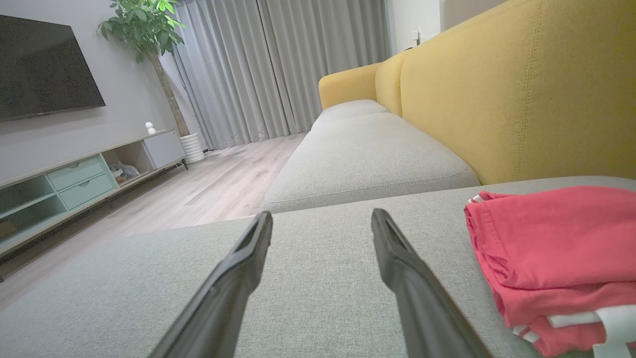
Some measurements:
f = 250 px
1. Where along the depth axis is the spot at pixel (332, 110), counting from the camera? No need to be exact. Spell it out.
Two hundred twenty-four centimetres
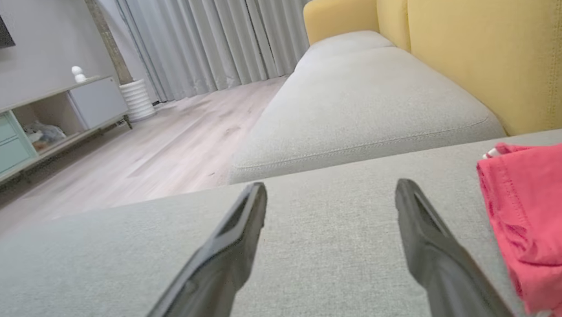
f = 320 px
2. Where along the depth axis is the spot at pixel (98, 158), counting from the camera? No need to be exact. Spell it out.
Two hundred forty-three centimetres
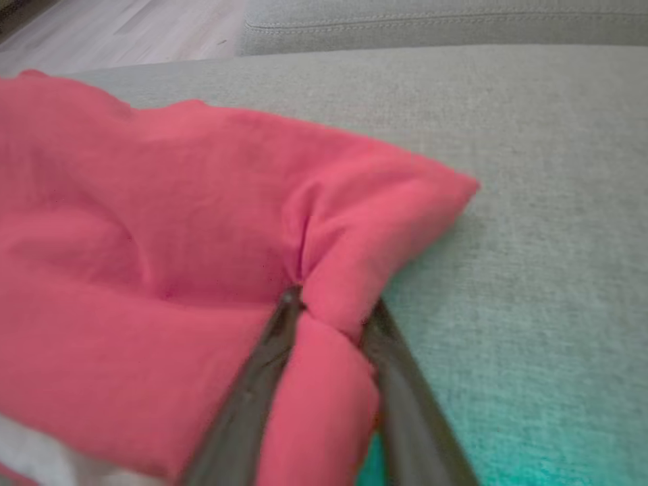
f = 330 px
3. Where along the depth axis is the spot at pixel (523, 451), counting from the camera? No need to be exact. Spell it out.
Seven centimetres
